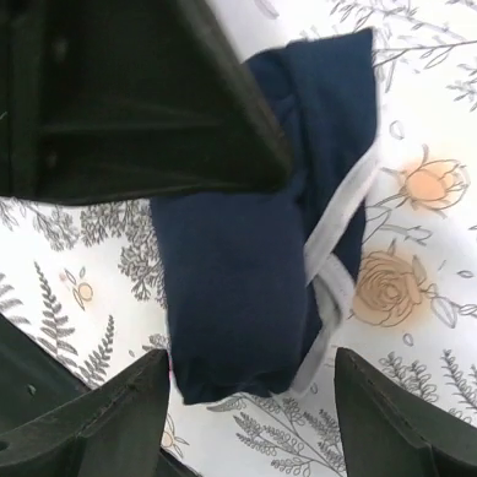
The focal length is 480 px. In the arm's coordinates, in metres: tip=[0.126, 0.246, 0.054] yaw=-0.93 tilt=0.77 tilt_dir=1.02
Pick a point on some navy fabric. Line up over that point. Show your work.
Navy fabric: pixel (243, 309)
Going straight down, the gripper lands at: (251, 361)
Offset right in the image ≈ -0.001 m
Offset up in the image ≈ 0.017 m
Image right, in the arm's axes = (cos(yaw), sin(yaw)) = (cos(-0.93), sin(-0.93)) = (0.598, -0.802)
Image up, in the arm's axes = (-sin(yaw), cos(yaw)) = (0.802, 0.598)
Move = offset right × image right + offset up × image up = -0.001 × (0.598, -0.802) + 0.017 × (0.802, 0.598) = (0.013, 0.011) m
Target = tip + move = (0.126, 0.246) + (0.013, 0.011) = (0.139, 0.257) m
Distance to move = √(0.013² + 0.011²) = 0.017 m
Lined up already (within 0.02 m)? 0.017 < 0.02, so yes
